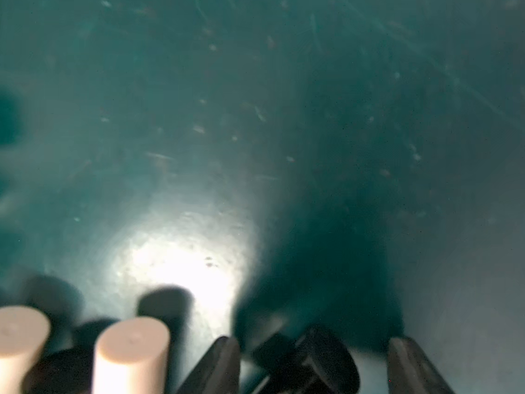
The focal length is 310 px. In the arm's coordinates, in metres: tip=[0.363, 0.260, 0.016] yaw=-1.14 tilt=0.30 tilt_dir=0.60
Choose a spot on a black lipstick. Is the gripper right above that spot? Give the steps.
Black lipstick: pixel (299, 389)
Spot straight below the gripper: (308, 356)
Gap right in the image ≈ -0.001 m
Gap up in the image ≈ 0.004 m
Image right, in the arm's axes = (cos(yaw), sin(yaw)) = (cos(-1.14), sin(-1.14)) = (0.418, -0.909)
Image up, in the arm's axes = (-sin(yaw), cos(yaw)) = (0.909, 0.418)
Move = gap right × image right + gap up × image up = -0.001 × (0.418, -0.909) + 0.004 × (0.909, 0.418) = (0.003, 0.003) m
Goal = tip + move = (0.363, 0.260) + (0.003, 0.003) = (0.366, 0.263) m
Length of the move = √(0.003² + 0.003²) = 0.004 m
Lined up (within 0.02 m)? 0.004 < 0.02, so yes
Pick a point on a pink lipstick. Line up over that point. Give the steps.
Pink lipstick: pixel (126, 379)
Spot straight below the gripper: (308, 356)
Gap right in the image ≈ -0.050 m
Gap up in the image ≈ 0.000 m
Image right, in the arm's axes = (cos(yaw), sin(yaw)) = (cos(-1.14), sin(-1.14)) = (0.418, -0.909)
Image up, in the arm's axes = (-sin(yaw), cos(yaw)) = (0.909, 0.418)
Move = gap right × image right + gap up × image up = -0.050 × (0.418, -0.909) + 0.000 × (0.909, 0.418) = (-0.021, 0.045) m
Goal = tip + move = (0.363, 0.260) + (-0.021, 0.045) = (0.342, 0.305) m
Length of the move = √((-0.021)² + 0.045²) = 0.050 m
Lined up before moving (within 0.02 m)? 0.050 ≥ 0.02, so no
